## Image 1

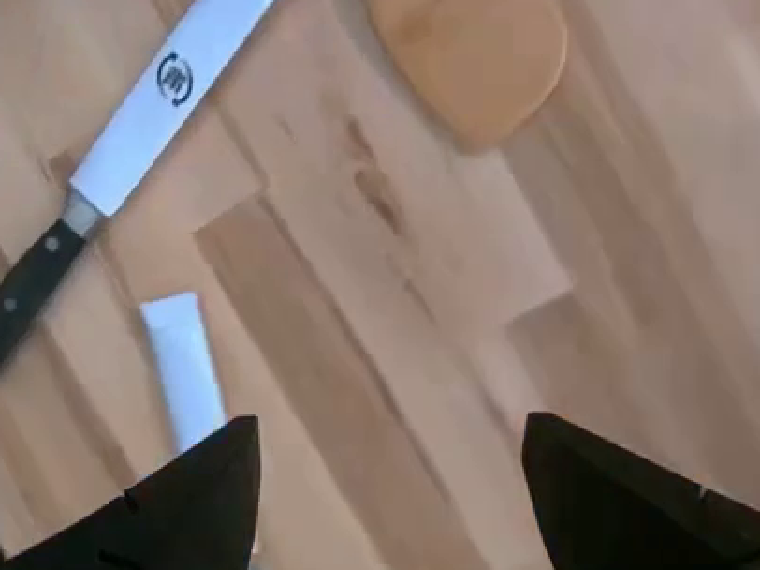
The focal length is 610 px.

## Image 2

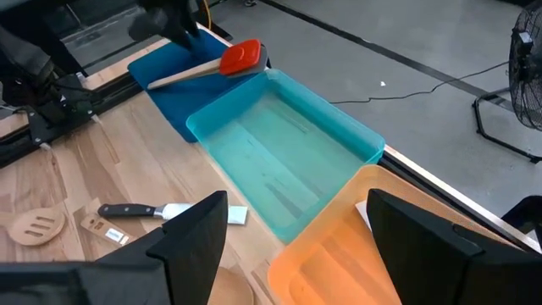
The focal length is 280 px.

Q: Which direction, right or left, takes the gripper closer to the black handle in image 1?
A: left
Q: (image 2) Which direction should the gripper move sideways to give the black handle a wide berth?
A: right
